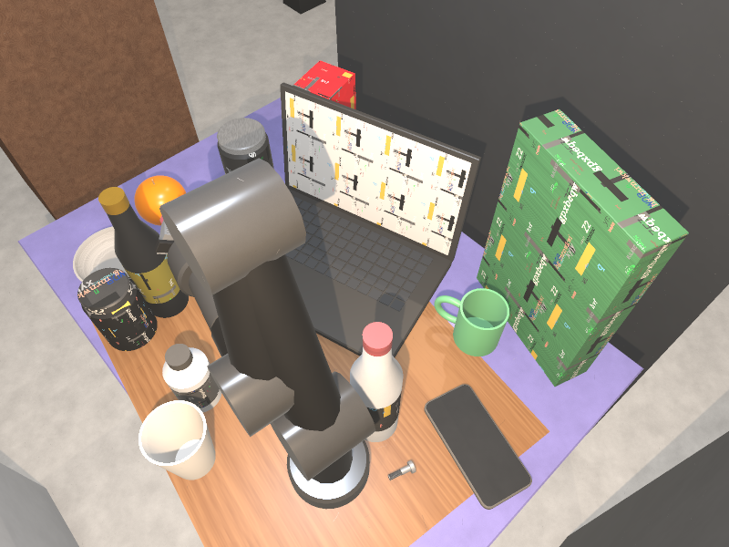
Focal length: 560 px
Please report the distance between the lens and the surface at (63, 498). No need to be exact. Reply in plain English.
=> The depth is 1.39 meters.
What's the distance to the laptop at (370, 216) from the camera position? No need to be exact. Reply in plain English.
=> It's roughly 0.90 meters from the lens.
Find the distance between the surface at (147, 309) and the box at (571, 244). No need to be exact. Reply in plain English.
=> Around 0.56 meters, point to point.
